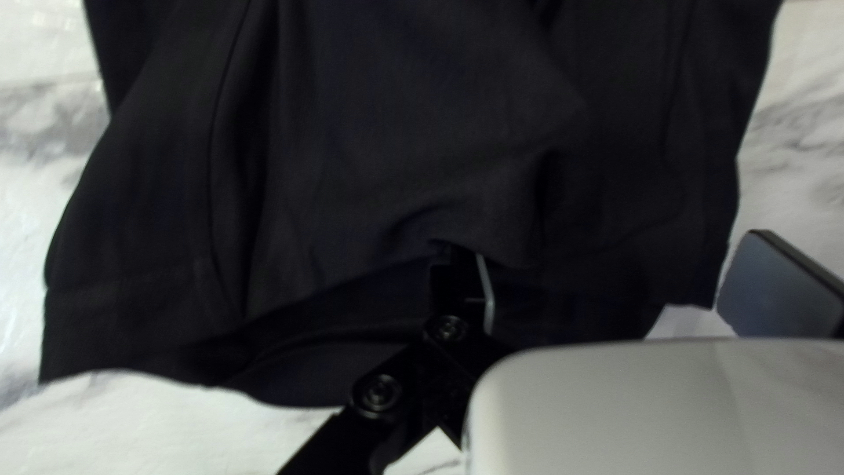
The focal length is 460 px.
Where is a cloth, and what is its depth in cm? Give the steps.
Pixel: (341, 136)
Opposite edges: (74, 192), (736, 192)
Size in the image = 736 - 74 = 662 px
Physical size ≈ 25.9 cm
Depth = focal length * physical size / size in the image = 460 * 25.9 / 662 = 18.0 cm
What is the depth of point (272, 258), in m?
0.185
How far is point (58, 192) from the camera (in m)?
0.198
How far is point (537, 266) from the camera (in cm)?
19.0
